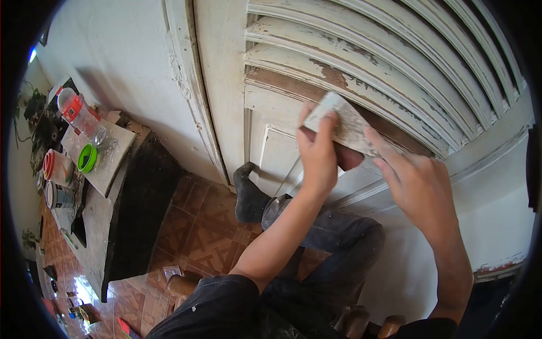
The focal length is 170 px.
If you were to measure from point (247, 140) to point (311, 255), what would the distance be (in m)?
0.798

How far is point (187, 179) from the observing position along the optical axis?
1002mm

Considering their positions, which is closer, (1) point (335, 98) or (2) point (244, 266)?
(1) point (335, 98)

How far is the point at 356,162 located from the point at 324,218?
31.3 centimetres

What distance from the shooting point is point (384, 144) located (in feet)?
0.605

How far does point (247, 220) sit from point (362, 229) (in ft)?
1.157

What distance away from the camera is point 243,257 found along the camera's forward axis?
0.981 feet

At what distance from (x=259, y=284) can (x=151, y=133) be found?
2.374 ft

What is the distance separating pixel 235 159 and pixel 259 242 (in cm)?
36.4

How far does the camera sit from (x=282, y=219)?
0.891ft

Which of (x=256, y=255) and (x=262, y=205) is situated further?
(x=262, y=205)

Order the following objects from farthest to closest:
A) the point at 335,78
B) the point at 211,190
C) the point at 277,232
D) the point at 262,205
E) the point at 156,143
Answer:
the point at 211,190 → the point at 156,143 → the point at 262,205 → the point at 277,232 → the point at 335,78

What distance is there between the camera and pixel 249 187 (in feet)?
1.782

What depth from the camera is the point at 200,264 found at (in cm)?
82.4

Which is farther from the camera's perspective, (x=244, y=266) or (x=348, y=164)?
(x=244, y=266)

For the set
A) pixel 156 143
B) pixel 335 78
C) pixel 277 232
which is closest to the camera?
pixel 335 78

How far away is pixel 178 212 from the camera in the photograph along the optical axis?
941 millimetres

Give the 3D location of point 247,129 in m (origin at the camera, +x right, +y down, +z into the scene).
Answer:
(-0.070, -0.097, 0.422)

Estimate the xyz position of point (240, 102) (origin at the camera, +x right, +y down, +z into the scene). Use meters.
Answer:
(-0.069, -0.132, 0.328)

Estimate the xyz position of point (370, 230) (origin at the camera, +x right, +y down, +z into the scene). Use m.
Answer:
(0.290, 0.191, 0.449)

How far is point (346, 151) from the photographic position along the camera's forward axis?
223 mm

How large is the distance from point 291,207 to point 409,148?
26.9cm

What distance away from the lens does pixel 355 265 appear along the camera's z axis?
1.337ft
